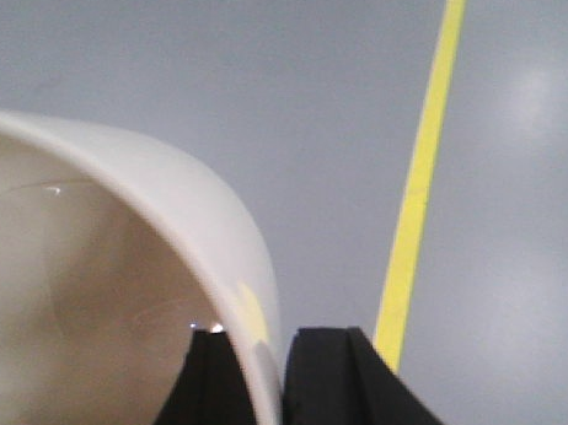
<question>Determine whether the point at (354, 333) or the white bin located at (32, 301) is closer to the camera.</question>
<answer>point at (354, 333)</answer>
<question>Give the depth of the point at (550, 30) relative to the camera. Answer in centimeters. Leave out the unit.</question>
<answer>179.9</answer>
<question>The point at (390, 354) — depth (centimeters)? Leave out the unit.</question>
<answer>120.9</answer>
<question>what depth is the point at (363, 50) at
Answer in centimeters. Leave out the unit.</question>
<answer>198.3</answer>
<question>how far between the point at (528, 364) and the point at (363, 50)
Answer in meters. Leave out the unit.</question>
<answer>1.160</answer>
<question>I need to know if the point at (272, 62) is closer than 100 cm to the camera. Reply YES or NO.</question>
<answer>NO</answer>
